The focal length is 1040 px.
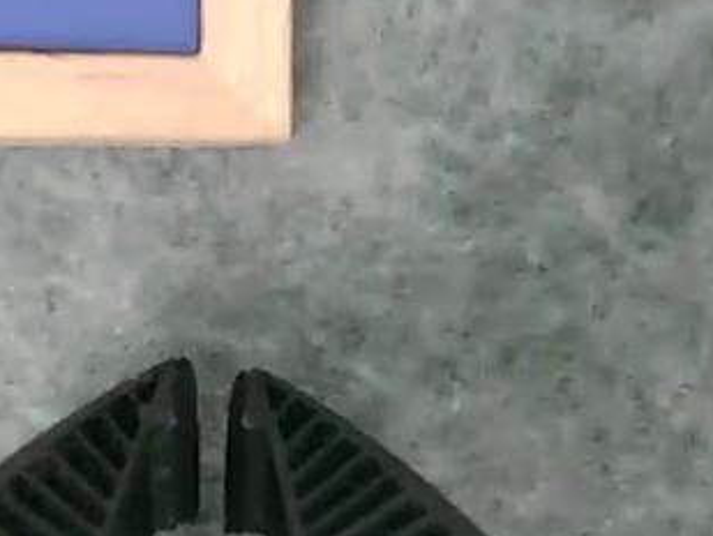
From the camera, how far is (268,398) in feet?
0.398

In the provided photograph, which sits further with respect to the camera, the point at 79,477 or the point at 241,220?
the point at 241,220

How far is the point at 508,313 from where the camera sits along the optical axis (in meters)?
0.134

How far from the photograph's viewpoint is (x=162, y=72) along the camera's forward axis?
4.49 inches

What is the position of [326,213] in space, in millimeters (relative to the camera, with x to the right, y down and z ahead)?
(-4, -7, 128)

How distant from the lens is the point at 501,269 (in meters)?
0.133

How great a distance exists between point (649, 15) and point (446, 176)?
33 millimetres

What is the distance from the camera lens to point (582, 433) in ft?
0.448

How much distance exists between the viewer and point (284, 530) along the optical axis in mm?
103

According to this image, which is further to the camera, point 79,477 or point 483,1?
point 483,1

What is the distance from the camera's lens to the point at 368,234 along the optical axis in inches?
5.09

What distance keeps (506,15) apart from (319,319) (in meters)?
0.044

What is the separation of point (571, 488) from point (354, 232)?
0.043 meters

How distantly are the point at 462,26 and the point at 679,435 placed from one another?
0.060 meters

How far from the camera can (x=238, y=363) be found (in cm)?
12.7

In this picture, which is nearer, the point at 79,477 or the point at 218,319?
the point at 79,477

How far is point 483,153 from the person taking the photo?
0.431 feet

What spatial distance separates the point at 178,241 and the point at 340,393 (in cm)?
2.8

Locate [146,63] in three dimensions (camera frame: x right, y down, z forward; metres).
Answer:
(-0.023, -0.023, 0.114)

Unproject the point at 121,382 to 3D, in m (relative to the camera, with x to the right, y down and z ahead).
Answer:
(-0.028, 0.014, 0.125)
